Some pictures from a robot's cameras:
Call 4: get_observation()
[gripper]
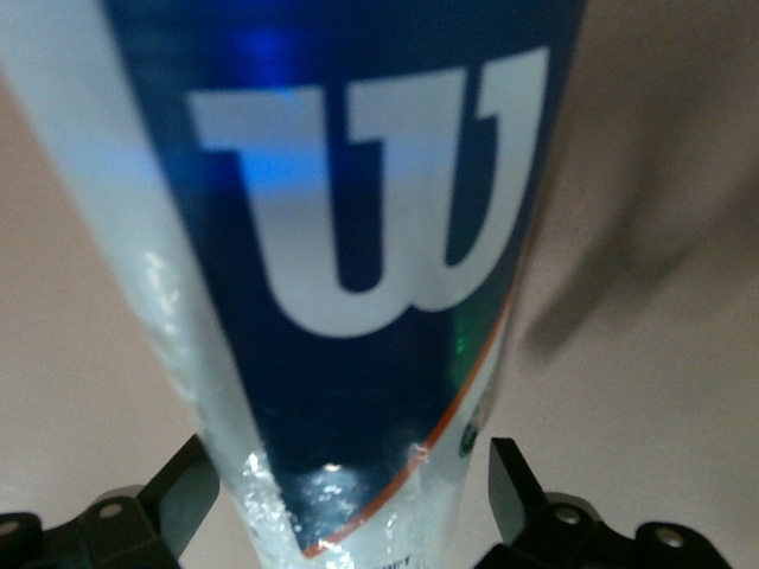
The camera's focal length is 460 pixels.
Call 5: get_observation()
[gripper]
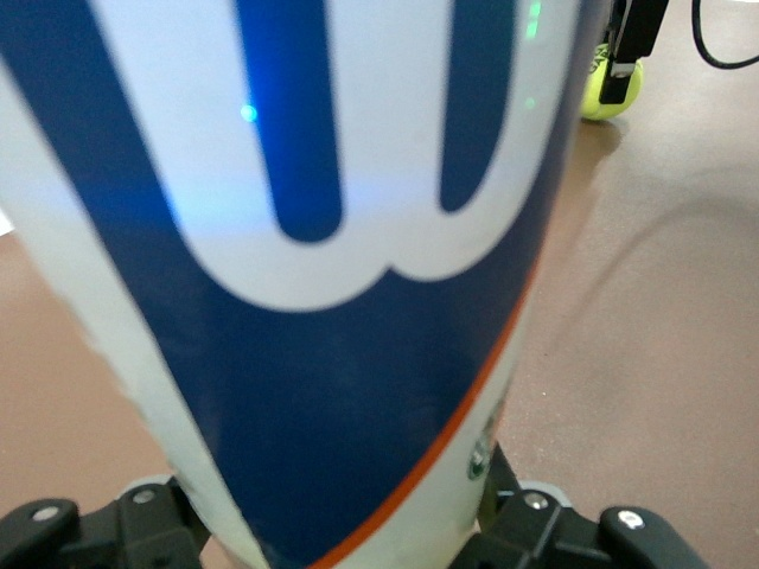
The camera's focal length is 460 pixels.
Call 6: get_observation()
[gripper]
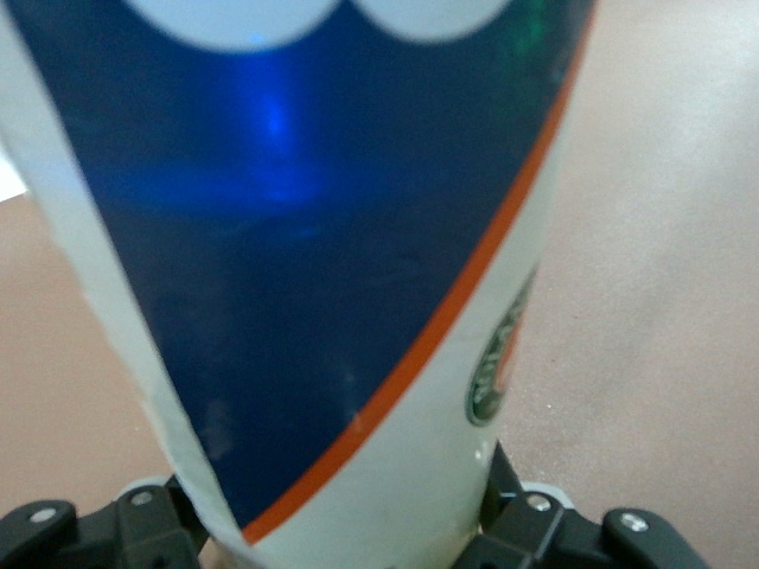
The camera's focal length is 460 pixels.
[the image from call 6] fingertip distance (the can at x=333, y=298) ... 0.097 metres
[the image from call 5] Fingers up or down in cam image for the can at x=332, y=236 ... up
